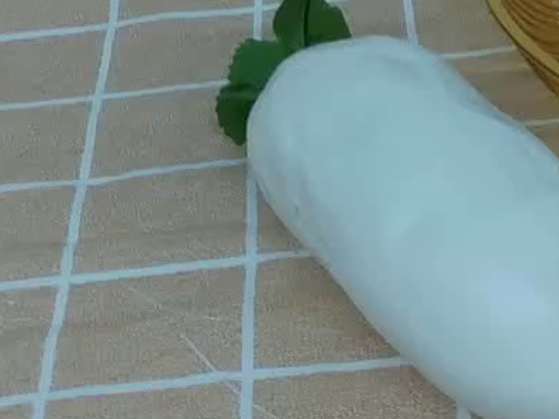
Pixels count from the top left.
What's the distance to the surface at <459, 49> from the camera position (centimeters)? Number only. 37.0
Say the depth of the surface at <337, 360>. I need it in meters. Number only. 0.287
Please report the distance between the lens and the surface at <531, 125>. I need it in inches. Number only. 13.4
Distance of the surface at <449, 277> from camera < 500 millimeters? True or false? True.
